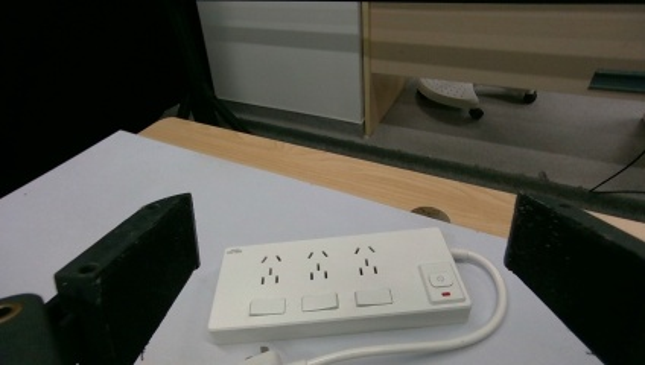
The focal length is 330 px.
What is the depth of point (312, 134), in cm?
173.4
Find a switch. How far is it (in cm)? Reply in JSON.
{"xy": [321, 301], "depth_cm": 27.2}
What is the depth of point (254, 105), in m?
1.833
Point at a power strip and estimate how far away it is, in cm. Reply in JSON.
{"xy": [350, 285], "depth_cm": 28.3}
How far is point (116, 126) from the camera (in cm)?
119.0
